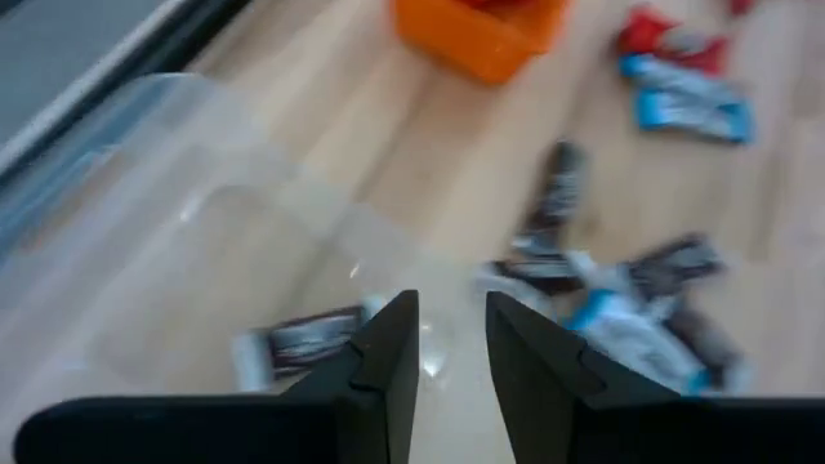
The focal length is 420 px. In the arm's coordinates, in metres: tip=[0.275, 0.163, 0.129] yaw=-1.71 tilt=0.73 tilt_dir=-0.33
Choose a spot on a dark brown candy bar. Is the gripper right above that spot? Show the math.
Dark brown candy bar: pixel (683, 262)
Going straight down, the gripper lands at: (396, 355)
Error right in the picture ≈ 0.190 m
Error up in the picture ≈ 0.061 m
Picture right, in the arm's axes = (cos(yaw), sin(yaw)) = (cos(-1.71), sin(-1.71)) = (-0.139, -0.990)
Picture up, in the arm's axes = (-sin(yaw), cos(yaw)) = (0.990, -0.139)
Move = error right * picture right + error up * picture up = 0.190 * (-0.139, -0.990) + 0.061 * (0.990, -0.139) = (0.034, -0.197) m
Target = tip + move = (0.275, 0.163) + (0.034, -0.197) = (0.309, -0.034) m
Distance to move = sqrt(0.034^2 + (-0.197)^2) = 0.200 m
Lined up (within 0.02 m)? 0.200 >= 0.02, so no
